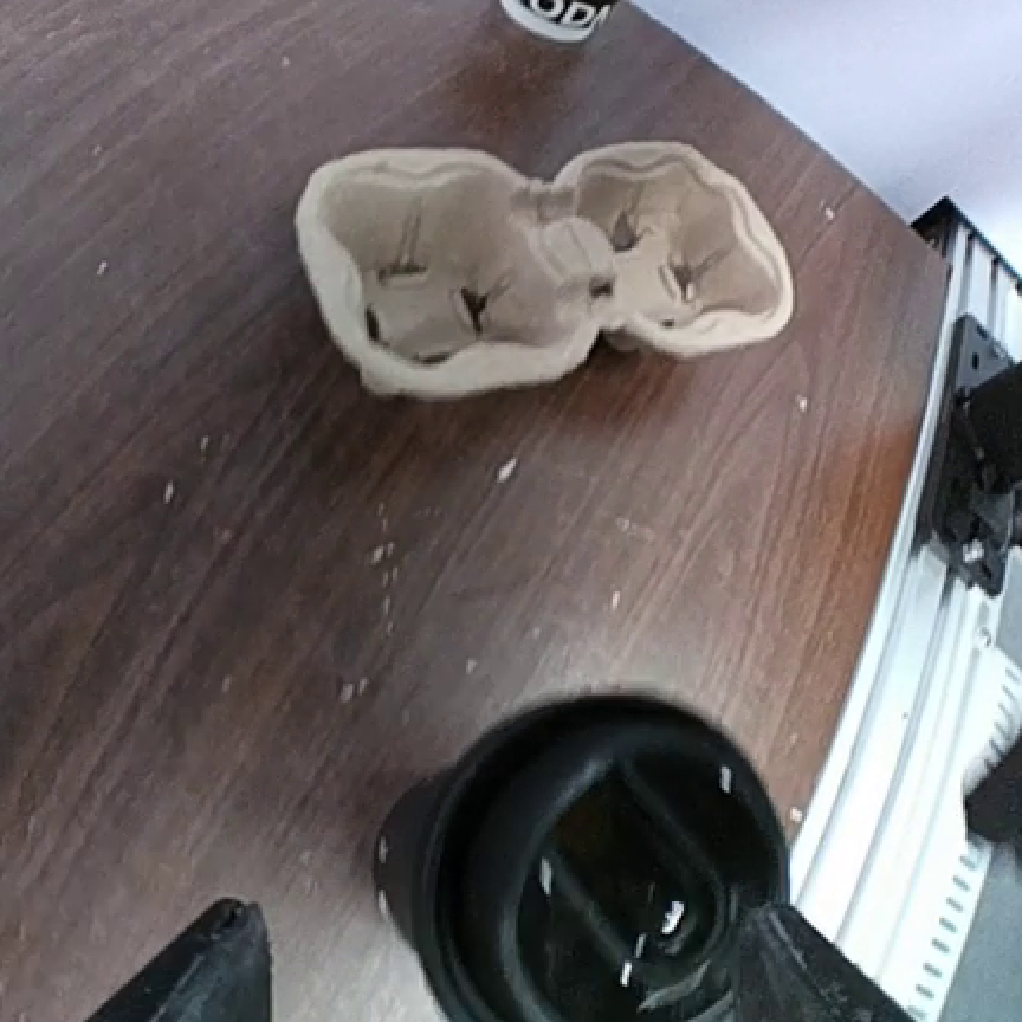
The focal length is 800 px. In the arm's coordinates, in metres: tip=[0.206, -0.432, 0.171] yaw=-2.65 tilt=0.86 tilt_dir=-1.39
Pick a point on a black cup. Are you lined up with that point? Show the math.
Black cup: at (573, 878)
Spot straight below the gripper: (414, 915)
Gap right in the picture: about 0.029 m
Gap up in the picture: about 0.007 m
Picture right, in the arm's axes = (cos(yaw), sin(yaw)) = (cos(-2.65), sin(-2.65)) = (-0.882, -0.472)
Picture up, in the arm's axes = (-sin(yaw), cos(yaw)) = (0.472, -0.882)
Move = gap right * picture right + gap up * picture up = 0.029 * (-0.882, -0.472) + 0.007 * (0.472, -0.882) = (-0.022, -0.020) m
New position = tip + move = (0.206, -0.432) + (-0.022, -0.020) = (0.184, -0.452) m
Distance to move = sqrt((-0.022)^2 + (-0.020)^2) = 0.030 m
Lined up (within 0.02 m)? 0.030 >= 0.02, so no
